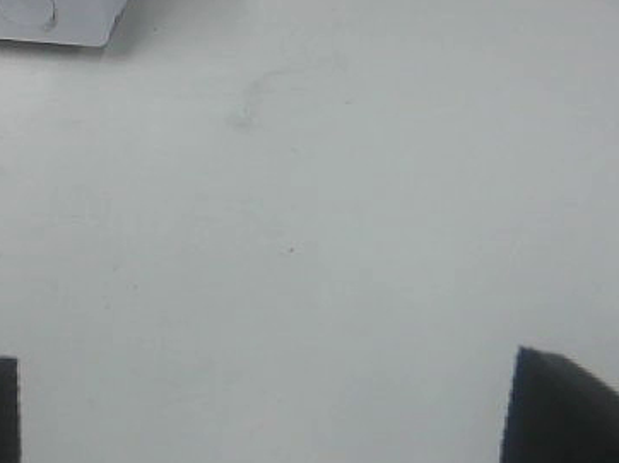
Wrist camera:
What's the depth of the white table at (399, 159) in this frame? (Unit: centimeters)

49.3 cm

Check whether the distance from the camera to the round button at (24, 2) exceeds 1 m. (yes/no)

no

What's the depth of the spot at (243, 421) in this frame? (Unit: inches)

15.2 in

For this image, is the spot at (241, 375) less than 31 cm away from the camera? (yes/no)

no

